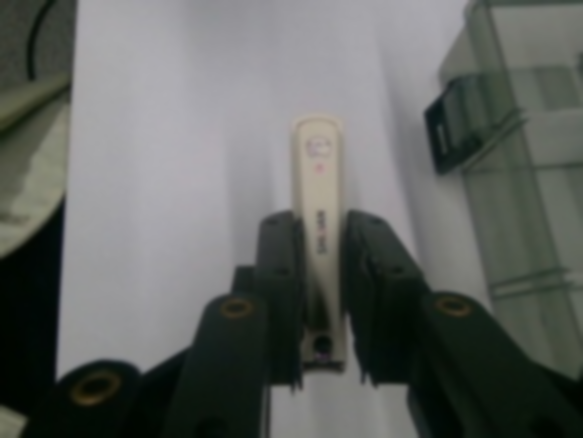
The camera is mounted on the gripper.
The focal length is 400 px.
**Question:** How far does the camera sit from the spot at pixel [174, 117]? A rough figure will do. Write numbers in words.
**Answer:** one hundred fifty-nine millimetres

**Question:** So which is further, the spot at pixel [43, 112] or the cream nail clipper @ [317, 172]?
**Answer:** the spot at pixel [43, 112]

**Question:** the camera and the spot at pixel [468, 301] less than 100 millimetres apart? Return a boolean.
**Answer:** true

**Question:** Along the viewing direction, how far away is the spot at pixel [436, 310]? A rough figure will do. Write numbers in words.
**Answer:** sixty-six millimetres

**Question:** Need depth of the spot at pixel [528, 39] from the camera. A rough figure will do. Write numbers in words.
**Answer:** one hundred fifty-five millimetres

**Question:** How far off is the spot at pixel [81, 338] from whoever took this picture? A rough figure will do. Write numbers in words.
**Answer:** one hundred thirty-four millimetres

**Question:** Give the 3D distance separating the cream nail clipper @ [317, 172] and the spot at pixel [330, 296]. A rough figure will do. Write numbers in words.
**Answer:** twenty-eight millimetres

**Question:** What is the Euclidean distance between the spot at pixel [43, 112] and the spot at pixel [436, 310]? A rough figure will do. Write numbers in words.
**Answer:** two hundred eighty-five millimetres

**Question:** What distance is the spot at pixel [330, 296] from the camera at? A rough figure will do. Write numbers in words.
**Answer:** eighty-nine millimetres

